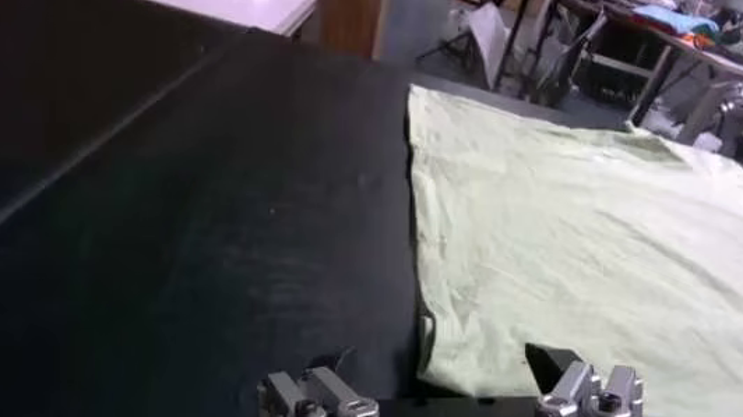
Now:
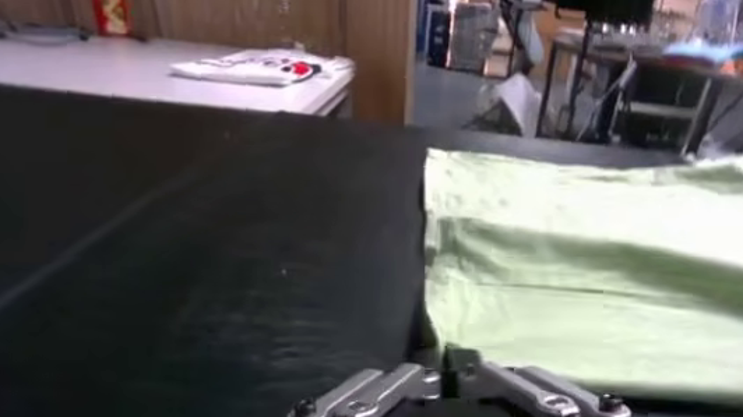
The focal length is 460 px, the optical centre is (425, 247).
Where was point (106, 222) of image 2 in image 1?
[90, 138]
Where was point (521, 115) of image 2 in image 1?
[487, 48]
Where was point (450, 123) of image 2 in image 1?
[417, 44]
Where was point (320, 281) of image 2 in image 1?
[306, 222]
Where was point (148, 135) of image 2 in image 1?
[114, 38]
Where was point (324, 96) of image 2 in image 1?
[296, 13]
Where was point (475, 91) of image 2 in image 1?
[444, 12]
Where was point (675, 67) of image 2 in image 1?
[641, 27]
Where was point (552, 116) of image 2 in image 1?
[517, 55]
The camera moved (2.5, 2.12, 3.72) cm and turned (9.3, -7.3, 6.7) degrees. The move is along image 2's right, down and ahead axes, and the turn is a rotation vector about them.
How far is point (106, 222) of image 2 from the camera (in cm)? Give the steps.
In image 1: (90, 138)
Lens distortion: small
With the camera's turn undone = (90, 138) rotated by (-9.3, 7.3, -6.7) degrees = (172, 252)
Shift in x = 172 - 106 = 66 px
Pixels from centre = 172 - 425 = -253 px
Depth = (focal length * move right - pixels from centre * move ahead) / shift = (460 * 2.5 - (-253) * 3.72) / 66 = (1150 - (-941.16)) / 66 = 2091.16 / 66 = 31.7 cm
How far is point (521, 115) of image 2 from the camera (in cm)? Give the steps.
In image 1: (487, 48)
Lens distortion: small
With the camera's turn undone = (487, 48) rotated by (-9.3, 7.3, -6.7) degrees = (524, 119)
Shift in y = 119 - 115 = 4 px, too small to triangulate
Estimated depth ≈ 315.0 cm
